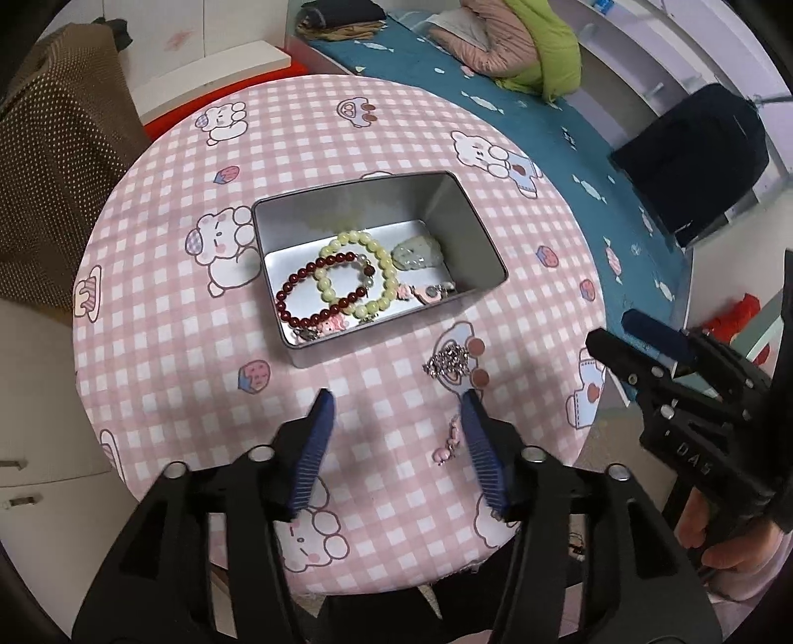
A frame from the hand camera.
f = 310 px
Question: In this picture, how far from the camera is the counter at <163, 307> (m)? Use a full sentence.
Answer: The camera sees the counter at <163, 307> at a depth of 0.184m.

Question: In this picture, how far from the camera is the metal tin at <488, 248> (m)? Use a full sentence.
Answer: The camera sees the metal tin at <488, 248> at a depth of 0.198m.

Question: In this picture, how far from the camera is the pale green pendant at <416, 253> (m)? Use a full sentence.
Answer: The camera sees the pale green pendant at <416, 253> at a depth of 0.247m.

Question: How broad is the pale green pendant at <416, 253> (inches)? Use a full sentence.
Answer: From the image, the width of the pale green pendant at <416, 253> is estimated at 1.1in.

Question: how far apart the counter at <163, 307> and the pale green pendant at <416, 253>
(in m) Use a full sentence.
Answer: A straight line from the counter at <163, 307> to the pale green pendant at <416, 253> would be 0.211m long.

